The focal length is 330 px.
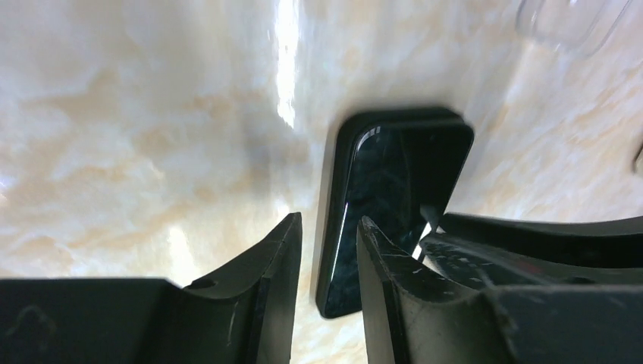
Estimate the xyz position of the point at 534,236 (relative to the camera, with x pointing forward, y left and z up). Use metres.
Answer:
(0.174, -0.111, -0.029)

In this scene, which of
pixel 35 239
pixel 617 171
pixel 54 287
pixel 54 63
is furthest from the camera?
pixel 617 171

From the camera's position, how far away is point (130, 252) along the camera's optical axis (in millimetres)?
144

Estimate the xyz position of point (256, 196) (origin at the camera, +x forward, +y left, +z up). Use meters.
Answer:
(0.158, 0.034, -0.007)

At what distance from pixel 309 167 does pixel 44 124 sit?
0.334 ft

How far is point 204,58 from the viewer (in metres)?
0.115

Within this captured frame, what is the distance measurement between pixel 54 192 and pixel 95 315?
0.116 m

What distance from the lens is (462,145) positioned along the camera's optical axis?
180mm

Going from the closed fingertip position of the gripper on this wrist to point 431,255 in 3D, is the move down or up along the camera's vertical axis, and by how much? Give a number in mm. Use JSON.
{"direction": "down", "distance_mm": 24}

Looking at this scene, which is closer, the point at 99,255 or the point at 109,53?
the point at 109,53

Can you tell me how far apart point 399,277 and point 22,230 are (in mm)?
136

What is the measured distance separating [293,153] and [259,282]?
87 millimetres

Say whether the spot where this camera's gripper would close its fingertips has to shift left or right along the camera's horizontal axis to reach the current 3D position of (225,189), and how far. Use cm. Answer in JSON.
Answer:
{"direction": "left", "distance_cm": 4.6}

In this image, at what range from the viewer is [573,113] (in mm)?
245

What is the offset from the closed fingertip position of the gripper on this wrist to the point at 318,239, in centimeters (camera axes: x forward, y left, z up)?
(4.6, 0.5, -1.5)

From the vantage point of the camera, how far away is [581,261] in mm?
159

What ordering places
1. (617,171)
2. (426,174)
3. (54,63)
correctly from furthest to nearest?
(617,171), (426,174), (54,63)

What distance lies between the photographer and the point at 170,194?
0.451 feet

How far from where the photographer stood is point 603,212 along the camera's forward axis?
402 millimetres

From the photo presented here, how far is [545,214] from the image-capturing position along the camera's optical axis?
1.066 ft

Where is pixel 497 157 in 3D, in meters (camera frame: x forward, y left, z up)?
(0.231, -0.121, 0.017)

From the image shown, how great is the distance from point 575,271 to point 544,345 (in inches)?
5.69

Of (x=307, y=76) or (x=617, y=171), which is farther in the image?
(x=617, y=171)

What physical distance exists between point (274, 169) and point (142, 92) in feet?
0.204

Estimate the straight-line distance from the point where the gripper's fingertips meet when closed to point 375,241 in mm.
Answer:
44

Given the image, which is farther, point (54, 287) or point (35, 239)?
point (35, 239)

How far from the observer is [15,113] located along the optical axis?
100 mm
